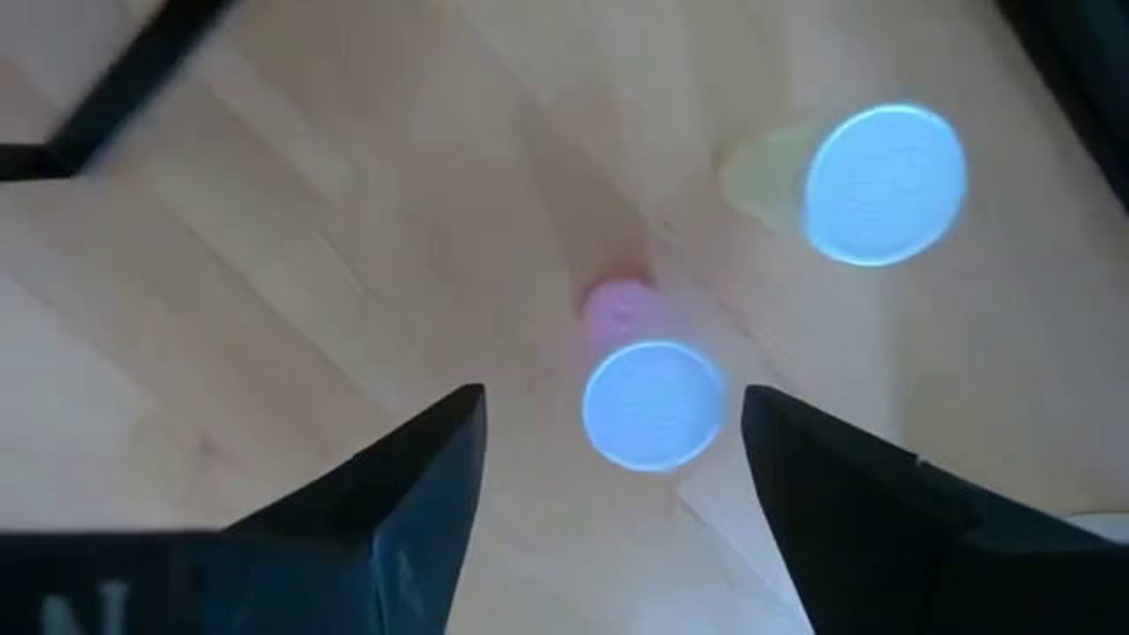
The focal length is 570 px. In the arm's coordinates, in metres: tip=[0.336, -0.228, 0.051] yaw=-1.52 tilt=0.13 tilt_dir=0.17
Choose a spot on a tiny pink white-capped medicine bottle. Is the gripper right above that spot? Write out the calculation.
Tiny pink white-capped medicine bottle: at (651, 404)
Going straight down, the gripper lands at: (618, 412)
Offset right in the picture: about 0.005 m
Offset up in the picture: about 0.004 m
Picture right, in the arm's axes = (cos(yaw), sin(yaw)) = (cos(-1.52), sin(-1.52)) = (0.051, -0.999)
Picture up, in the arm's axes = (-sin(yaw), cos(yaw)) = (0.999, 0.051)
Move = offset right * picture right + offset up * picture up = 0.005 * (0.051, -0.999) + 0.004 * (0.999, 0.051) = (0.004, -0.005) m
Target = tip + move = (0.336, -0.228) + (0.004, -0.005) = (0.340, -0.233) m
Distance to move = sqrt(0.004^2 + (-0.005)^2) = 0.006 m
Lined up (within 0.02 m)? 0.006 < 0.02, so yes
